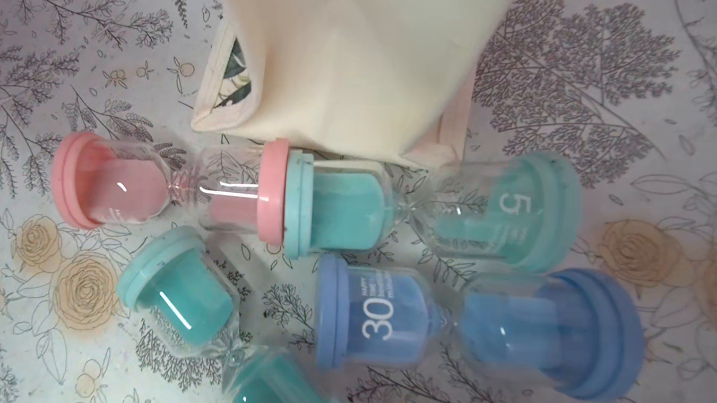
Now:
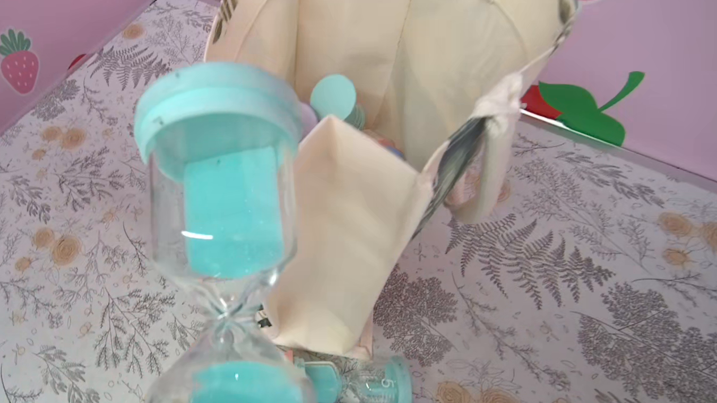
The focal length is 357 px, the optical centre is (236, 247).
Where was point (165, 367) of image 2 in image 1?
[55, 179]
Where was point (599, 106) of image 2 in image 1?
out of view
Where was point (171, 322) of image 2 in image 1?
[70, 103]
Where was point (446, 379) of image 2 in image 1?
[627, 215]
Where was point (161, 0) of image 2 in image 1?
out of view
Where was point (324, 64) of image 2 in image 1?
out of view
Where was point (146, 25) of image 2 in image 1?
out of view
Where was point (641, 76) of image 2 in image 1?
out of view
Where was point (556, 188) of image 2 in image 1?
out of view
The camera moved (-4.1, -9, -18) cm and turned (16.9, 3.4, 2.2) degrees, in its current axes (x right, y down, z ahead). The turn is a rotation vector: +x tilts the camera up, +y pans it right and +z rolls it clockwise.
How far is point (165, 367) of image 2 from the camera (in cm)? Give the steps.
Same point in image 1: (55, 179)
Lens distortion: small, but non-square pixels can throw off triangulation
Estimated depth: about 38.0 cm
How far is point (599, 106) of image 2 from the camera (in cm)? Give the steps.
Same point in image 1: out of view, so can't triangulate
Estimated depth: about 43.5 cm
